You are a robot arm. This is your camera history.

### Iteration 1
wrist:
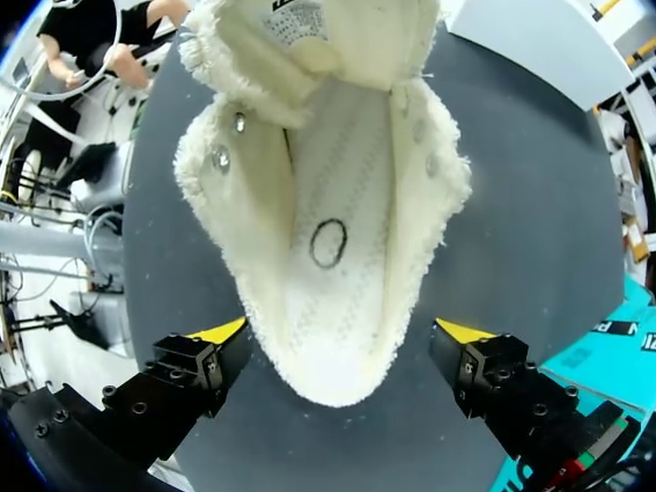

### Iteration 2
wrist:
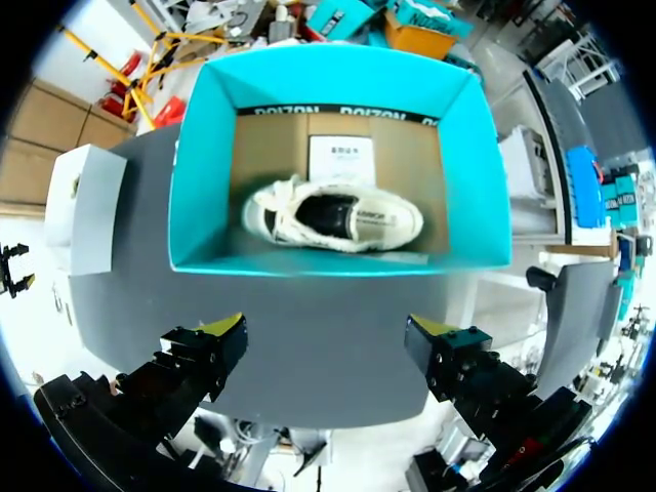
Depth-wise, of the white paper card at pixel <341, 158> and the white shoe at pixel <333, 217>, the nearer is the white shoe.
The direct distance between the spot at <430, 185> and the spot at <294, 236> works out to 25.6 cm.
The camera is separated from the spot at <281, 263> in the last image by 21.6 cm.
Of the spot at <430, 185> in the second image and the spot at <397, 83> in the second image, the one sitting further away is the spot at <430, 185> in the second image.
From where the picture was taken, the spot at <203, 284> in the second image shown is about 34.6 cm away.
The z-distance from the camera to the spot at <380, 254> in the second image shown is 26.6 cm.
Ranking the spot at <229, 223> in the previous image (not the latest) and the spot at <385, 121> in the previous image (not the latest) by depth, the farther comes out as the spot at <385, 121> in the previous image (not the latest).
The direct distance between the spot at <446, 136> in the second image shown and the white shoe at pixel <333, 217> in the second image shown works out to 26.8 cm.
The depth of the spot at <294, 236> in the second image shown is 25.9 cm.
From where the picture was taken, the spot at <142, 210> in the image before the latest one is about 16.5 cm away.
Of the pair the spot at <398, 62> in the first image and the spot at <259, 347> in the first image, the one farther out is the spot at <259, 347> in the first image.
